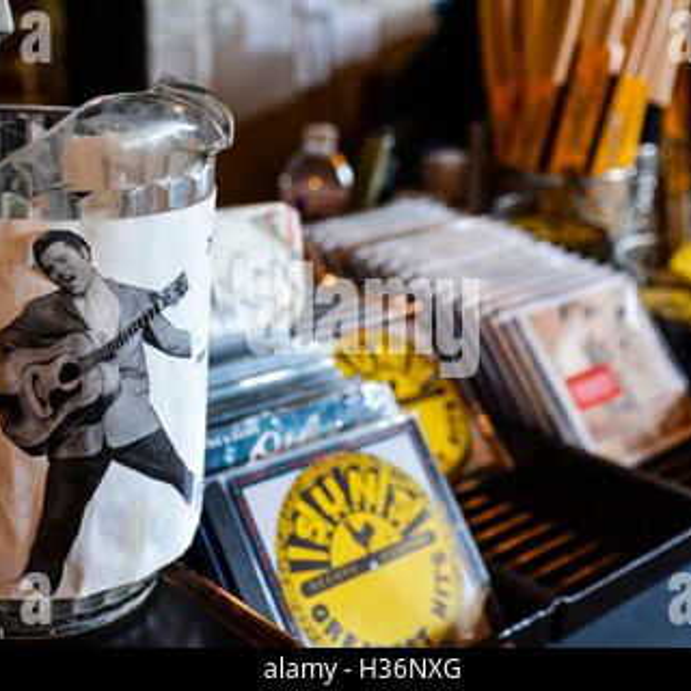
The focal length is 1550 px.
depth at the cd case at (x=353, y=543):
904 millimeters.
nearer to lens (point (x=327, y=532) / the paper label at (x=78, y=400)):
The paper label at (x=78, y=400).
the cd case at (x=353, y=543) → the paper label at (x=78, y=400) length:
243 millimeters.
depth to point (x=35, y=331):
701 millimeters.
